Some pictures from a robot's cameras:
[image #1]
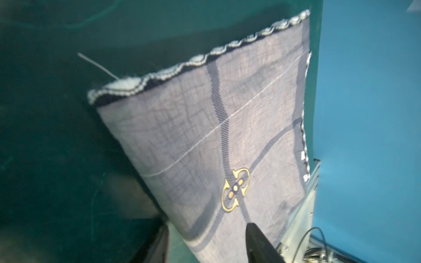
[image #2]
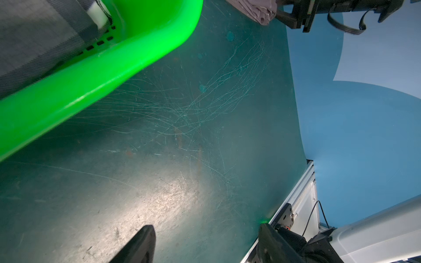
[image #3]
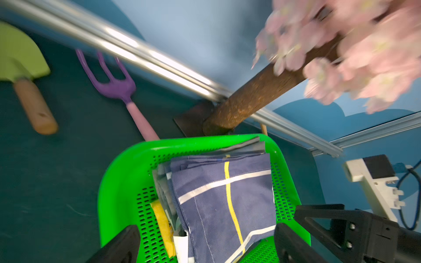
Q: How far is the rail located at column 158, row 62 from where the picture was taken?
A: 27.2 centimetres from the camera.
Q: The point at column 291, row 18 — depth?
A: Maybe 15.7 centimetres.
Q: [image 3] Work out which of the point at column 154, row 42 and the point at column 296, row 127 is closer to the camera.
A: The point at column 154, row 42 is closest.
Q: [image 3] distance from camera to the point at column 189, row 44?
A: Its depth is about 28.7 centimetres.
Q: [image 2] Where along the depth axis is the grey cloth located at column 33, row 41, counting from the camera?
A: Maybe 11.0 centimetres.
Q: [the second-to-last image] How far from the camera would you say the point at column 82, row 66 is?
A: It's roughly 7.9 centimetres from the lens.
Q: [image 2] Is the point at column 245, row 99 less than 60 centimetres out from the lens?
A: Yep.
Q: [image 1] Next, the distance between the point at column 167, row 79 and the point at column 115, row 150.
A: That's roughly 3.7 centimetres.
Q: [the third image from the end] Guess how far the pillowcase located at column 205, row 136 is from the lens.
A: Depth: 8.7 centimetres.
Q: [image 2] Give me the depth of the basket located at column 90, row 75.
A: Its depth is about 7.9 centimetres.
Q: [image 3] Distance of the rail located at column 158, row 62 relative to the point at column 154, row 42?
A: Best guess: 4.3 centimetres.
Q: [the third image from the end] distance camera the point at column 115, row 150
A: 6.5 centimetres, roughly.
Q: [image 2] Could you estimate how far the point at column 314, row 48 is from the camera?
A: 37.4 centimetres from the camera.
